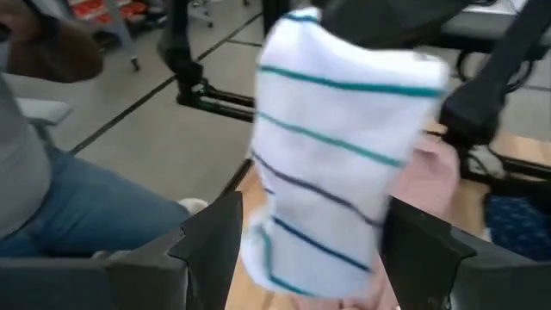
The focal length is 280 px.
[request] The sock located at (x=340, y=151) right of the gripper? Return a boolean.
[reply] True
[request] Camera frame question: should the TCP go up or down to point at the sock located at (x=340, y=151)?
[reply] Up
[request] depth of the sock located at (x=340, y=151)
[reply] 3.6 inches
